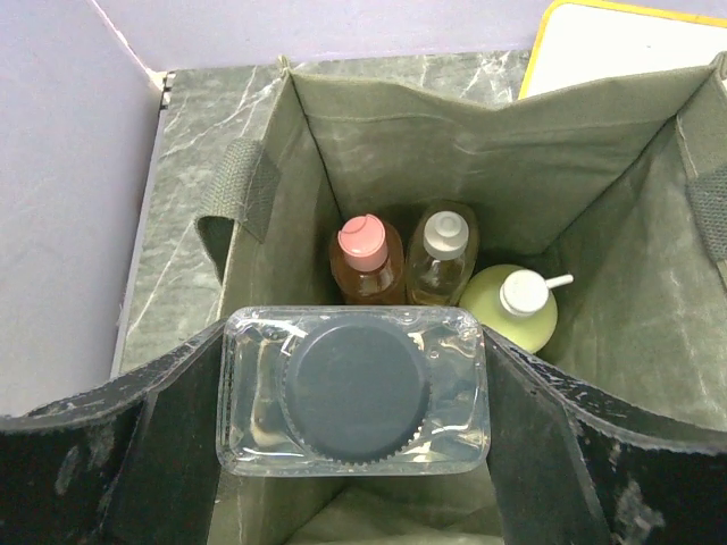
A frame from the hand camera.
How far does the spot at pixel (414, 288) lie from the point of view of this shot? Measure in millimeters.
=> 341 millimeters
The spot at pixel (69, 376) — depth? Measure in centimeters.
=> 46.4 centimeters
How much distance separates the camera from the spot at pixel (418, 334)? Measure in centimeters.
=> 11.9 centimeters
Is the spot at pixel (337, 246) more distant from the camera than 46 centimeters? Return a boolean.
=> false
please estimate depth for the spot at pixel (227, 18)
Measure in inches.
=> 21.0 inches
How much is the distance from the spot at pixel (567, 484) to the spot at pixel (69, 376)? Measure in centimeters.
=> 52.2 centimeters
